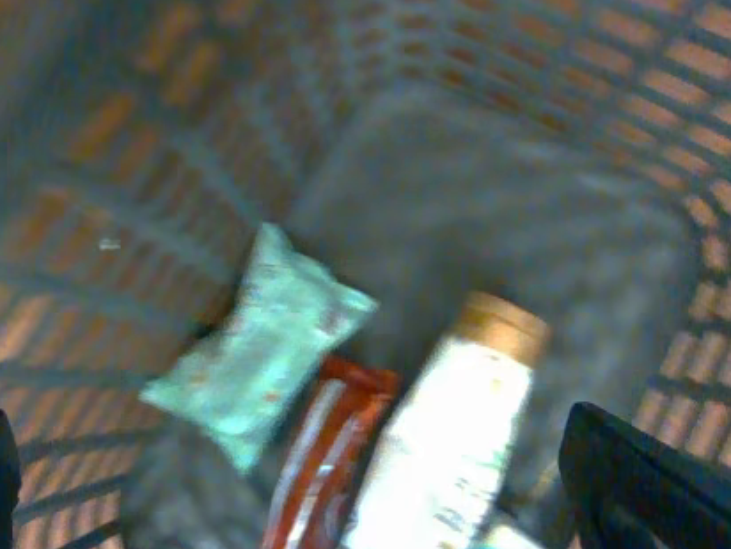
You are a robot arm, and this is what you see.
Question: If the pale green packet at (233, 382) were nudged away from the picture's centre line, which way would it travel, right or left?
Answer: left

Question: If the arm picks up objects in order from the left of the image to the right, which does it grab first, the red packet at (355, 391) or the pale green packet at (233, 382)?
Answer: the pale green packet

